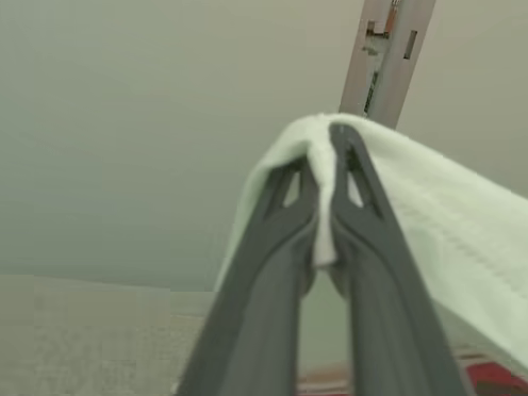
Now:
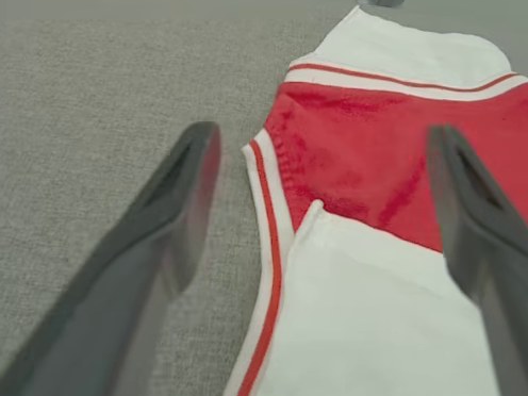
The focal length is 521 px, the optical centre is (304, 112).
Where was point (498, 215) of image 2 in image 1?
on the gripper
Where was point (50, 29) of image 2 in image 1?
out of view
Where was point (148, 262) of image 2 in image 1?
on the gripper
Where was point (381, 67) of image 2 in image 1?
out of view
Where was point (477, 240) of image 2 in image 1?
on the gripper
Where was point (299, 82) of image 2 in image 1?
out of view
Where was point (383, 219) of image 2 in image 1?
out of view
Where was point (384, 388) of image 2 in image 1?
out of view
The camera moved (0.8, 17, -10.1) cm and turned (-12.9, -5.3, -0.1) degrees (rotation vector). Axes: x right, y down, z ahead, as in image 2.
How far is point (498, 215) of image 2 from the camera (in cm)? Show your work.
In image 1: it moves with the camera, so can't triangulate
Estimated depth ≈ 8.1 cm
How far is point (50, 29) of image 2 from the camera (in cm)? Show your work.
In image 1: out of view, so can't triangulate
Estimated depth ≈ 32.4 cm
